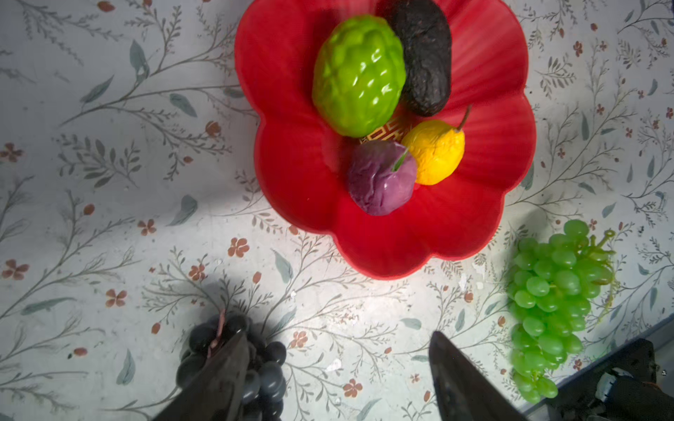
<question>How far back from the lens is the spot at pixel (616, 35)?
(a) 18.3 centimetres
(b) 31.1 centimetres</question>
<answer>b</answer>
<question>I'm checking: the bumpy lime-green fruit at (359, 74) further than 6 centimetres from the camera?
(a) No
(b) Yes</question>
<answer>b</answer>
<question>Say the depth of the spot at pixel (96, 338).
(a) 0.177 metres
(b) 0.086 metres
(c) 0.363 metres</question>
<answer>a</answer>
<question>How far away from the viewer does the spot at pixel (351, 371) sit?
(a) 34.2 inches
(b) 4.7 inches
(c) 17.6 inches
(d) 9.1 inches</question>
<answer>d</answer>
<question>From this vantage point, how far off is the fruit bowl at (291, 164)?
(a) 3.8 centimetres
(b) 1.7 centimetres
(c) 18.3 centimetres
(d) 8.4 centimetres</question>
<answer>c</answer>
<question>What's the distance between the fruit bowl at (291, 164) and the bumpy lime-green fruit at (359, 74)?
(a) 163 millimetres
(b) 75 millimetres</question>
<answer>b</answer>
